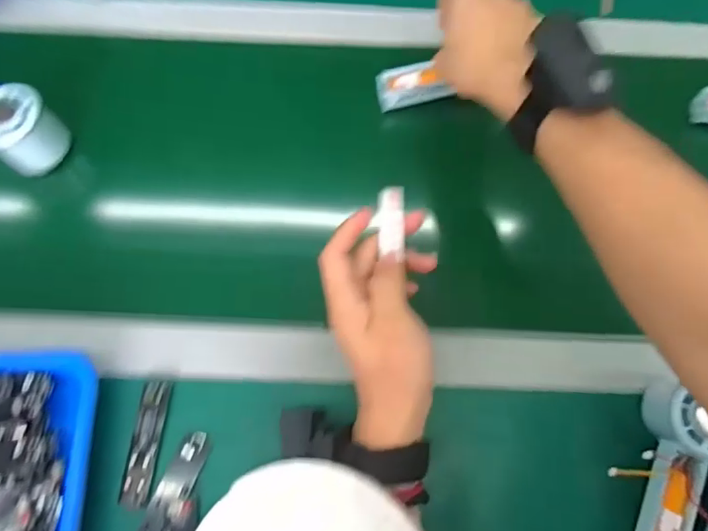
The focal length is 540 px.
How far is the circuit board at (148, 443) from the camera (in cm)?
42.3
